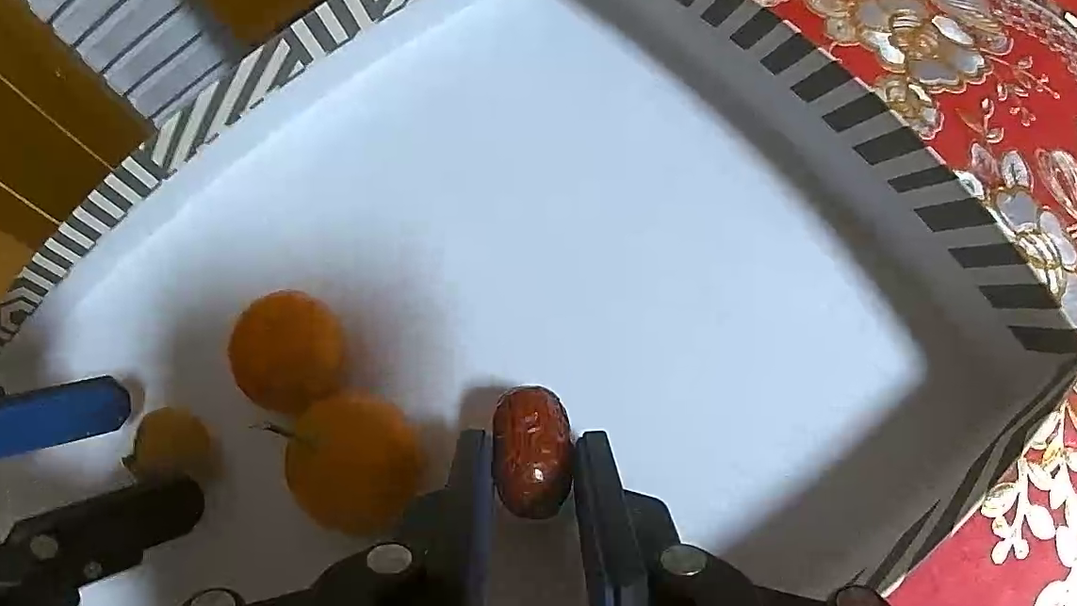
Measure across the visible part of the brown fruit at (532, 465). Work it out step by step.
Actual size ≈ 2.9 cm
Edges: (532, 386), (532, 518)
Size in pixels = 518 - 386 = 132 px
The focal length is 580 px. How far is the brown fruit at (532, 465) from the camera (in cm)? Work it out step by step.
Distance from the camera = focal length · actual size / size in pixels = 580 · 2.9 / 132 = 12.7 cm
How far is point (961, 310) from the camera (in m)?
0.111
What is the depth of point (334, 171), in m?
0.189
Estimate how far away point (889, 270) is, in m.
0.128
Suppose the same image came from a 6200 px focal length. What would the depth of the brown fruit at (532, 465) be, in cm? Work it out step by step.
Distance from the camera = focal length · actual size / size in pixels = 6200 · 2.9 / 132 = 136.2 cm
